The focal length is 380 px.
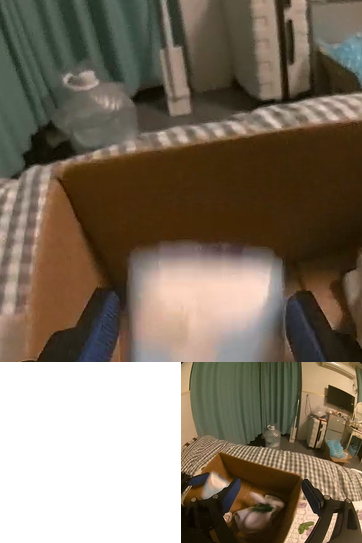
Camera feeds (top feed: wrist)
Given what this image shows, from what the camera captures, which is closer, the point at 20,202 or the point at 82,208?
the point at 82,208

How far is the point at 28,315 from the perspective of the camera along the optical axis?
0.390 ft

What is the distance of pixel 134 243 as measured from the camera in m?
0.199

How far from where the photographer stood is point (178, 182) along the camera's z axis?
0.575ft

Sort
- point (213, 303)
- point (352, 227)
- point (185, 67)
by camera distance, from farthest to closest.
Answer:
1. point (185, 67)
2. point (352, 227)
3. point (213, 303)

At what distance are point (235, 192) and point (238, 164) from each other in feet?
0.057

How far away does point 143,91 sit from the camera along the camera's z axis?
2.141m

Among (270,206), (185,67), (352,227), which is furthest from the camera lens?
(185,67)

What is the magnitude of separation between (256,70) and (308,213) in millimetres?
1549

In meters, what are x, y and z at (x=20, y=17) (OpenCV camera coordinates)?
(-0.822, -0.836, 1.704)

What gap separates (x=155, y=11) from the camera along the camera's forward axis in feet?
6.007

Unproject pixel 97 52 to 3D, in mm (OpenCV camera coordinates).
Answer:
(-449, -683, 1931)

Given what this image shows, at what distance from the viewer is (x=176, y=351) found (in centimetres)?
10.3

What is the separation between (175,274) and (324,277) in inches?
5.73

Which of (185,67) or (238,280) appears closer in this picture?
(238,280)

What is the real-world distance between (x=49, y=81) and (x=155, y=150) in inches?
78.20

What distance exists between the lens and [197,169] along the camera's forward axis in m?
0.172

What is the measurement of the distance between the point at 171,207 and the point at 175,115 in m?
1.770

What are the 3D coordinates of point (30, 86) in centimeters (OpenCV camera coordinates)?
(-80.1, -50.6, 188.0)

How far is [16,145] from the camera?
66.52 inches

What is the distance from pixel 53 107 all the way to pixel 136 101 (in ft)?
1.529

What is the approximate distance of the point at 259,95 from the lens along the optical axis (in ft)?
5.622

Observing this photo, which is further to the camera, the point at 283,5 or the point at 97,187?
the point at 283,5
